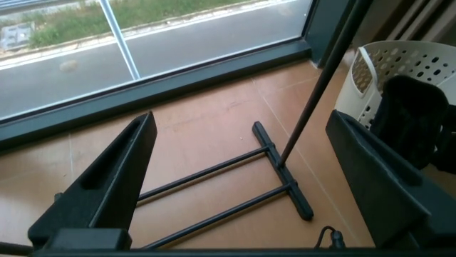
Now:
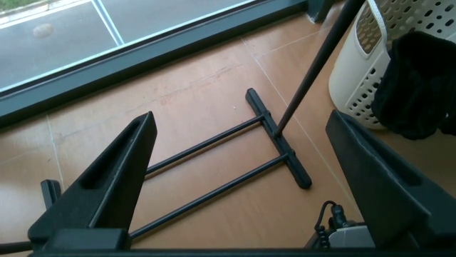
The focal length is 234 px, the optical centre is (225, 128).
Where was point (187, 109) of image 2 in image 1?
[197, 137]
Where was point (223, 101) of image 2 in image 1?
[231, 132]
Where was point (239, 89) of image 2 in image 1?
[246, 122]
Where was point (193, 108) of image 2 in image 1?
[203, 136]
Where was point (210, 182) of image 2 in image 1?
[215, 207]
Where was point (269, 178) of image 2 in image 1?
[272, 207]
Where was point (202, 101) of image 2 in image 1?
[212, 130]
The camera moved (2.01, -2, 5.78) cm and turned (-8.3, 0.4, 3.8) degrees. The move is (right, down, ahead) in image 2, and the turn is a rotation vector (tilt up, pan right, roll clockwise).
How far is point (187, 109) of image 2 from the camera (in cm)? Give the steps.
Same point in image 1: (197, 137)
Lens distortion: small
Corrected for the turn = (197, 137) rotated by (8.3, -0.4, -3.8) degrees = (195, 105)
Disparity in x = 195 - 187 = 8 px, too small to triangulate
Estimated depth ~ 78.5 cm
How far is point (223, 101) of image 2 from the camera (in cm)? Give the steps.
Same point in image 1: (231, 132)
Lens distortion: small
Corrected for the turn = (231, 132) rotated by (8.3, -0.4, -3.8) degrees = (229, 98)
Disparity in x = 229 - 223 = 6 px, too small to triangulate
Estimated depth ~ 79.3 cm
